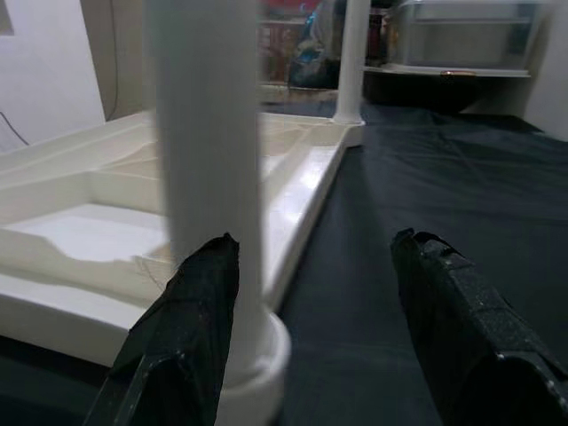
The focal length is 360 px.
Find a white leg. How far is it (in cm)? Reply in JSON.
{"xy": [201, 40], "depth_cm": 9.9}
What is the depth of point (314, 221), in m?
0.343
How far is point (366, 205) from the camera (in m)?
0.385
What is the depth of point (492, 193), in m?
0.426
